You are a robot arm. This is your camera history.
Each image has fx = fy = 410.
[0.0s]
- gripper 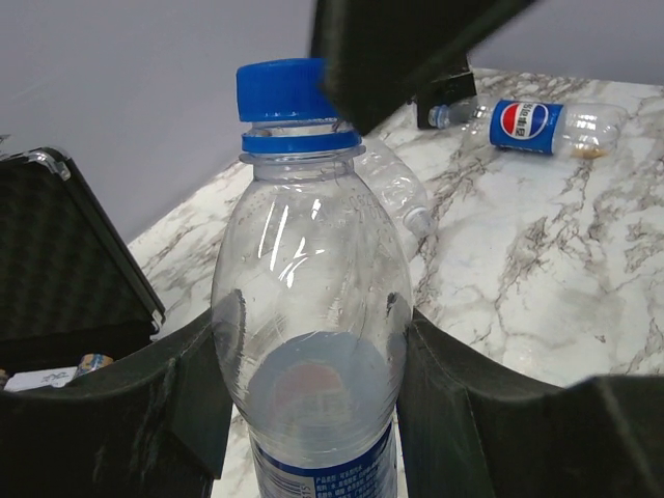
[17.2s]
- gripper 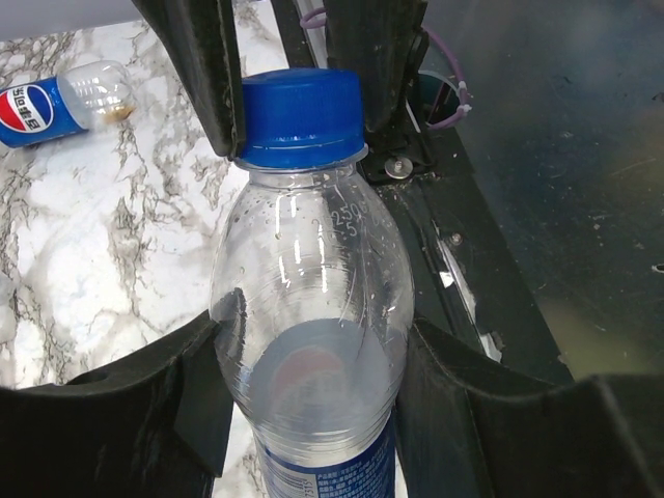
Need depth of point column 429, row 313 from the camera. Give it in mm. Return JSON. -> {"result_mm": 369}
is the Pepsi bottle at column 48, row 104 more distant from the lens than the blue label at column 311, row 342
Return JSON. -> {"result": true}
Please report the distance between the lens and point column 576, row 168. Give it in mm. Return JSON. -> {"result_mm": 434}
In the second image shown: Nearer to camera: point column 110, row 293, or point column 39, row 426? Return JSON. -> {"result": "point column 39, row 426"}
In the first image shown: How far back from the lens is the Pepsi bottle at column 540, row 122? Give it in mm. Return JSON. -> {"result_mm": 479}
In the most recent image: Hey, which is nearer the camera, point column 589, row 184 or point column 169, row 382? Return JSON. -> {"result": "point column 169, row 382"}
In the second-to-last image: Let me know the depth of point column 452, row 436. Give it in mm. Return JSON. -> {"result_mm": 72}
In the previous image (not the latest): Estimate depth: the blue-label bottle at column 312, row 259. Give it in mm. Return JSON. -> {"result_mm": 93}
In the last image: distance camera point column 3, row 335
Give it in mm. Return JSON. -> {"result_mm": 359}
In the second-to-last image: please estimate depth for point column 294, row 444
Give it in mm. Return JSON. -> {"result_mm": 103}
